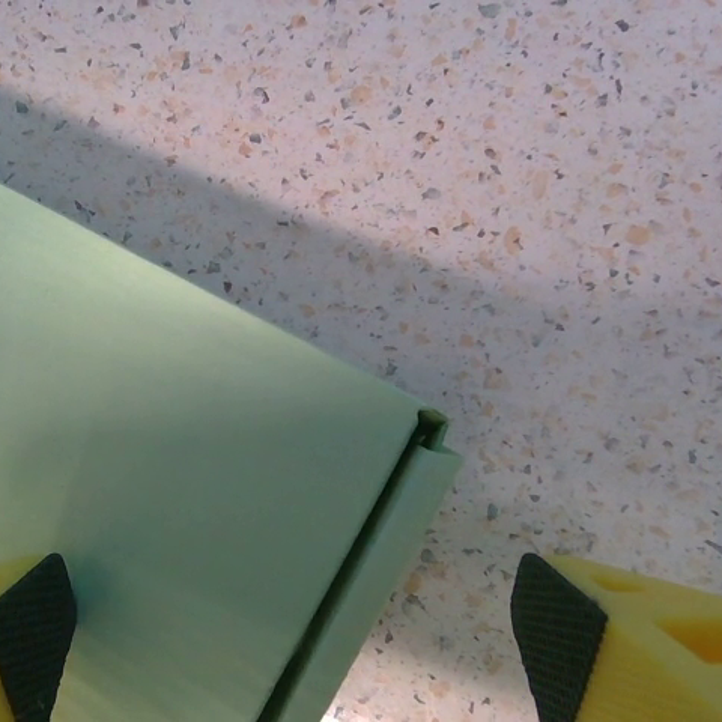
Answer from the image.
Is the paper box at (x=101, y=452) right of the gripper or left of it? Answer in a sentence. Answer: I'd say left.
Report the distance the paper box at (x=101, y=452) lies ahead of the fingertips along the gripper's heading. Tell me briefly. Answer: About 1.2 cm along the axis.
